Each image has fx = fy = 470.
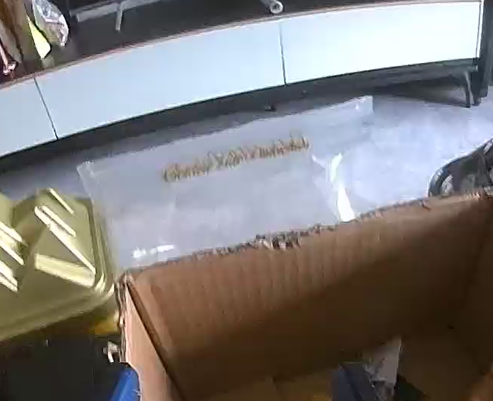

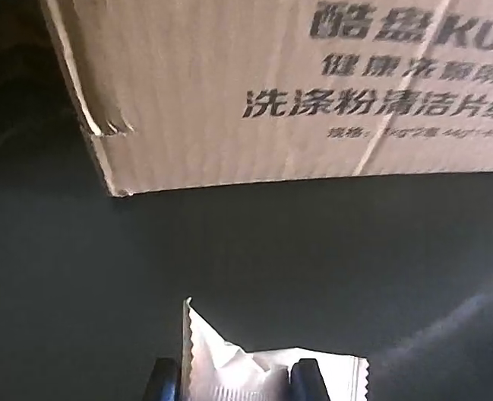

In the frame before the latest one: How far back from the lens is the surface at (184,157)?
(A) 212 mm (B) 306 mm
(B)

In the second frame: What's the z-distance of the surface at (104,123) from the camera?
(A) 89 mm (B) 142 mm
(B)

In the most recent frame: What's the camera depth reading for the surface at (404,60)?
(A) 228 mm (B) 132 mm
(B)

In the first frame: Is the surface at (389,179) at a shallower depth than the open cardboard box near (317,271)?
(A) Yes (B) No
(B)

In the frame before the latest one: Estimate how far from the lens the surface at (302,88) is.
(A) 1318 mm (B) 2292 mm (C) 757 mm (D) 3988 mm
(A)

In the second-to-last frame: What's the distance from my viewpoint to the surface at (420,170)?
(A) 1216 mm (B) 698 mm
(A)

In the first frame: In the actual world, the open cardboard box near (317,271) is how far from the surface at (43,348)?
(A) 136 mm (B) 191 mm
(B)

